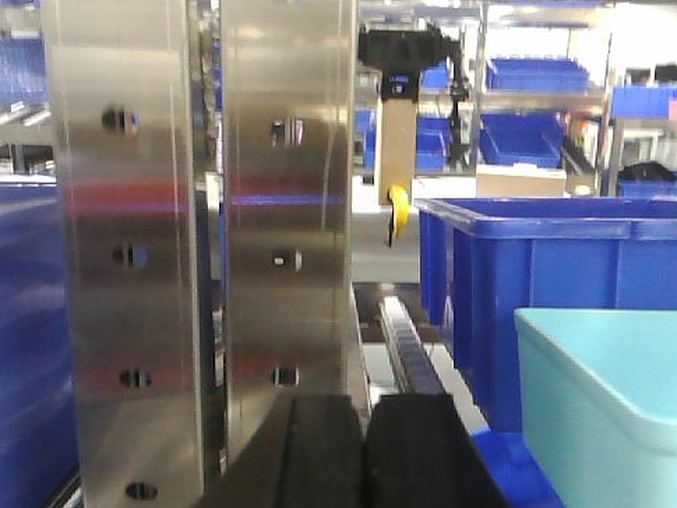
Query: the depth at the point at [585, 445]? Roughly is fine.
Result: 14in
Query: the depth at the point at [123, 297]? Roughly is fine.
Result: 11in
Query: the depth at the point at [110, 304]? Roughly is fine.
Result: 11in
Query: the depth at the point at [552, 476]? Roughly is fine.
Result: 17in
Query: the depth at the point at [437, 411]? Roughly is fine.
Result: 4in
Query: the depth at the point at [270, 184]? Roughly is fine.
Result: 10in
